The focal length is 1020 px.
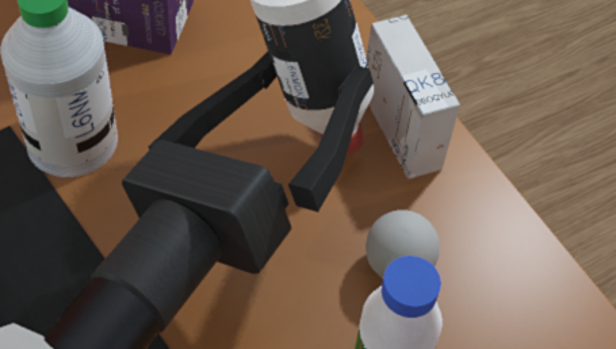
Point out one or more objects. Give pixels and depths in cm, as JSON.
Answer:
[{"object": "bottle", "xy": [396, 341], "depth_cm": 55.4}, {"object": "ball", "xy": [401, 240], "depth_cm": 66.2}]

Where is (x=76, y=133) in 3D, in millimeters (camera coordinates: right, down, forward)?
(-159, -28, 694)

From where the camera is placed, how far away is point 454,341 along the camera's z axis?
2.217 ft

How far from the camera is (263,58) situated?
70.9 centimetres

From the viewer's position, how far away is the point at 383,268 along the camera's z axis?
2.199 feet

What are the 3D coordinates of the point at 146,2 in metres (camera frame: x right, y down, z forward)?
(-0.122, -0.130, 0.762)

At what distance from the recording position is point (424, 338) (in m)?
0.556

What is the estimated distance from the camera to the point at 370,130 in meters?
0.773

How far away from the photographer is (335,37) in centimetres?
65.2

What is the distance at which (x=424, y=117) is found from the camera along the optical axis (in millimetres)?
689

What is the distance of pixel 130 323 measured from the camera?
55.6 cm
